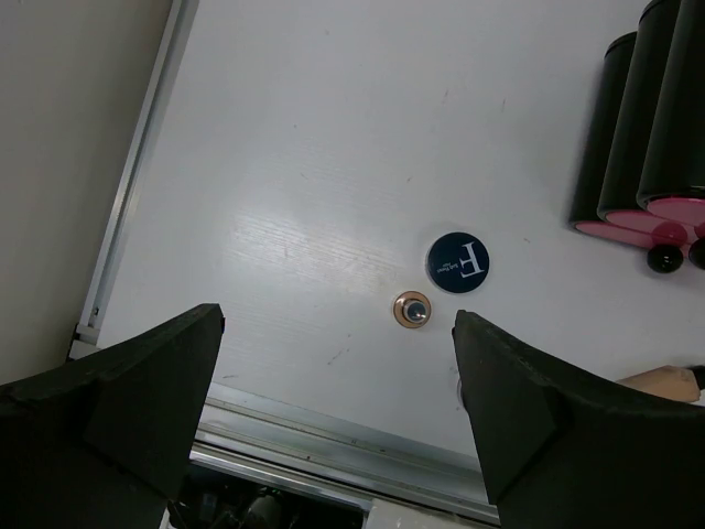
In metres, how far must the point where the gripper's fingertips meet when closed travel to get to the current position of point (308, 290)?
0.327

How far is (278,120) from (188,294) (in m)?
0.219

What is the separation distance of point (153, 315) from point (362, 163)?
28.7 cm

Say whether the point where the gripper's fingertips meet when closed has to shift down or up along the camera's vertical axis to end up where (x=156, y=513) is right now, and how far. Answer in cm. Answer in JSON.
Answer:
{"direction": "down", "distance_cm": 4.3}

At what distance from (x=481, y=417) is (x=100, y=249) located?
0.502m

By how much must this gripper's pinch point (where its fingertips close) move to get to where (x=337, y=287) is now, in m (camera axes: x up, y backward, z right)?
(-0.003, -0.323, -0.010)

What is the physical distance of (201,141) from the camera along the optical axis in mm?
488

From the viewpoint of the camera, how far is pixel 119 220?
1.614ft

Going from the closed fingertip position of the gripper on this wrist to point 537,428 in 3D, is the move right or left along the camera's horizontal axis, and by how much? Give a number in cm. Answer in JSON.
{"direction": "right", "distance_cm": 4.2}

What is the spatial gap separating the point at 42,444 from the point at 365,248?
0.416 meters

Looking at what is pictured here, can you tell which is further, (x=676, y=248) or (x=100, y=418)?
(x=676, y=248)

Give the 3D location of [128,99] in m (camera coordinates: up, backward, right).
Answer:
(0.200, -0.508, -0.266)

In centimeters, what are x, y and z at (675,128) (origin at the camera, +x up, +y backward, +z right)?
(10.1, -30.8, 23.3)

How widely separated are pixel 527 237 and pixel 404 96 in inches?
8.10

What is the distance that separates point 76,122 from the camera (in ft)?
1.491

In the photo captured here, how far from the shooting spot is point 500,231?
46.8 cm

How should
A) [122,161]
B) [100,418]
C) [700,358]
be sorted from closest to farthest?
1. [100,418]
2. [700,358]
3. [122,161]

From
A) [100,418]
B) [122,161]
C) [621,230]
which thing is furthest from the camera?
[122,161]

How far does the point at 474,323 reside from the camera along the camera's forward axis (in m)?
0.127

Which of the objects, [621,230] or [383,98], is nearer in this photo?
[621,230]

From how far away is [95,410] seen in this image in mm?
78

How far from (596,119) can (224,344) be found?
1.529 ft

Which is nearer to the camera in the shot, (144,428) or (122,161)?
(144,428)

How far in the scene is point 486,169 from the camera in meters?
0.473

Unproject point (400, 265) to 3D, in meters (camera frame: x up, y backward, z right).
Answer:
(0.004, -0.470, 0.052)

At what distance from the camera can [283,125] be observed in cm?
48.5

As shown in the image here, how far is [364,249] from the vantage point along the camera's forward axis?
47.3 cm
